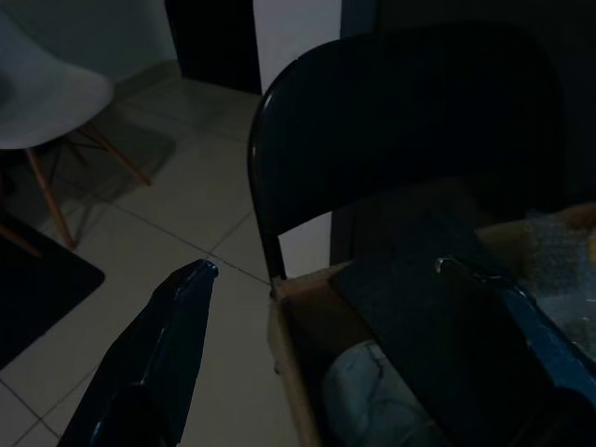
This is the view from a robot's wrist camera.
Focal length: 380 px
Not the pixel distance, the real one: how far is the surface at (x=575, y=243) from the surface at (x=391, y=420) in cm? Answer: ~27.1 cm
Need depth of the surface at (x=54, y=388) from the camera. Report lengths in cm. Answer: ~87.8 cm
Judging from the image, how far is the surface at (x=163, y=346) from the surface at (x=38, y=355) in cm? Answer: ~110.2 cm
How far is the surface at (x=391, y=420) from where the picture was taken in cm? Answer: ~39.3 cm
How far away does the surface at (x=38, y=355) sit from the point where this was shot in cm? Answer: ~93.2 cm
